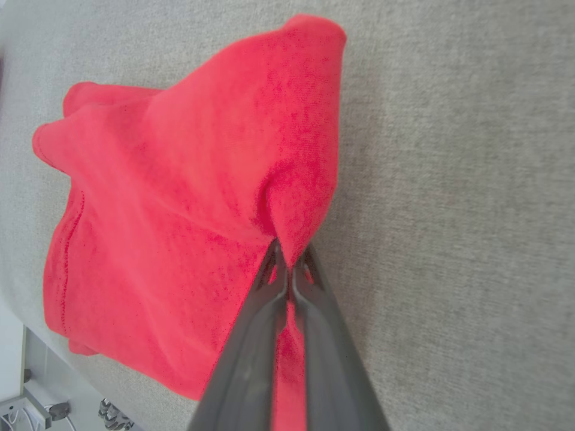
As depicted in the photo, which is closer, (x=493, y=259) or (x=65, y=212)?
(x=493, y=259)

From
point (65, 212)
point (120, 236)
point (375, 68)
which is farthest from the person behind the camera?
point (65, 212)

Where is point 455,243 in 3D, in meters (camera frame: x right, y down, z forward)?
(0.056, 0.009, 0.095)

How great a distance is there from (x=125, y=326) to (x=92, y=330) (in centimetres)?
3.5

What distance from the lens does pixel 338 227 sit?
11.5 centimetres

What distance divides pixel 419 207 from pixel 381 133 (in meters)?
0.031

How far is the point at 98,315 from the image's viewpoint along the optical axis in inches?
7.24

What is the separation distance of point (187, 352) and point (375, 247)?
0.102 m

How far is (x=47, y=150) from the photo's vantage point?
7.37 inches

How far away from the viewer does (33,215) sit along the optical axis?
0.858ft

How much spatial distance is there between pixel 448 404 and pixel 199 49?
19.3 centimetres

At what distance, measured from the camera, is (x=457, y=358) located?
0.093 metres

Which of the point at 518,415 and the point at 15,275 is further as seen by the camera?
the point at 15,275

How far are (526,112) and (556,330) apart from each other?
2.62 inches

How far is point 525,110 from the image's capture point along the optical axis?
0.086 meters

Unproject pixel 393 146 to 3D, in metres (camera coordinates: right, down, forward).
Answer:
(0.039, -0.025, 0.106)

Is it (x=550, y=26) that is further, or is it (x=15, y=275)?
(x=15, y=275)

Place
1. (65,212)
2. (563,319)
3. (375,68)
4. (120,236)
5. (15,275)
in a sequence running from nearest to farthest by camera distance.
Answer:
(563,319) < (375,68) < (120,236) < (65,212) < (15,275)

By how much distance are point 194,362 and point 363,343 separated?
0.266 ft

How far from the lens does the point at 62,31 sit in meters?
0.251

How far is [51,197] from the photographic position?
0.238 meters

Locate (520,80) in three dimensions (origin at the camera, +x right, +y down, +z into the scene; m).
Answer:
(0.073, -0.043, 0.087)

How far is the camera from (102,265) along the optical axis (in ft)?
0.592
